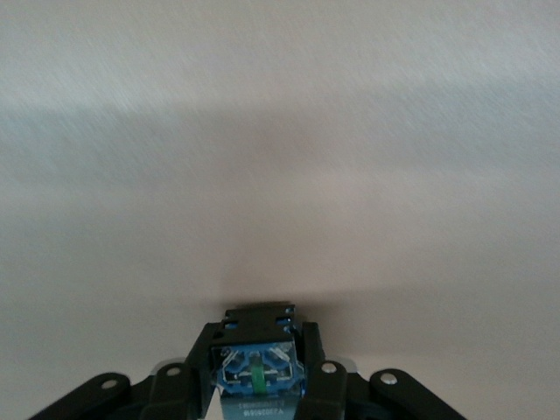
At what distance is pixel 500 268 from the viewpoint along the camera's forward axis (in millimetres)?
146

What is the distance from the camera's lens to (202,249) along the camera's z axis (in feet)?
0.490

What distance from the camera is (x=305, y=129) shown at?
0.437ft

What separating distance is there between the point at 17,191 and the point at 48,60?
0.186 feet

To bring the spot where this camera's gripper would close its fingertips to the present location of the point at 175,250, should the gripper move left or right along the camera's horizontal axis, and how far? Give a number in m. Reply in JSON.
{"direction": "left", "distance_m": 0.037}

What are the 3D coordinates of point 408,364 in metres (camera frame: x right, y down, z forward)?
(0.061, 0.073, 0.162)

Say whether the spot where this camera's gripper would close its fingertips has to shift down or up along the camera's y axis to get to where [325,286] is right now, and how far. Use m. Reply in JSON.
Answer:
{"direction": "up", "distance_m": 0.030}

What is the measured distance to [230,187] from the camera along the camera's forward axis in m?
0.141

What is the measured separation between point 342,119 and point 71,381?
0.606ft

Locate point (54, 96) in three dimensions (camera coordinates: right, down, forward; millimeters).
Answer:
(-90, -46, 133)

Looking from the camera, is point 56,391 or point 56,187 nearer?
point 56,187

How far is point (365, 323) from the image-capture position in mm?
157

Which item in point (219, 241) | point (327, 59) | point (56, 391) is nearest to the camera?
point (327, 59)

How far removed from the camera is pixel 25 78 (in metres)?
0.132

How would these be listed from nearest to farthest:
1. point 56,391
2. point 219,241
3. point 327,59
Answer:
point 327,59 → point 219,241 → point 56,391

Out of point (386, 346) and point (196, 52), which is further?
point (386, 346)

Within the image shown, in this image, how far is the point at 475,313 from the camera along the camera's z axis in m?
0.153

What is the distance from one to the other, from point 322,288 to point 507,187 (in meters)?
0.087

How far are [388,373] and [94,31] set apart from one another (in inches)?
6.32

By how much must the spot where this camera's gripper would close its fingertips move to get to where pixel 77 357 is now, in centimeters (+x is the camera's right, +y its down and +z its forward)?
(-9.2, 1.0, 0.4)

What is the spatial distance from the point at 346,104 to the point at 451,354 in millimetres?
126

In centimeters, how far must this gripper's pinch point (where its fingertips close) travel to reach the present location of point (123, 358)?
6.9

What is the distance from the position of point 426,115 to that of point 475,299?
85 millimetres

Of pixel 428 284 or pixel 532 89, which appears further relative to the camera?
pixel 428 284

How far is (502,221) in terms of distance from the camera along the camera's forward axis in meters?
0.141

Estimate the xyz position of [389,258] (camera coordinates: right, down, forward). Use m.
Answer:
(0.047, 0.019, 0.147)

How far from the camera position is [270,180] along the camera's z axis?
0.140m
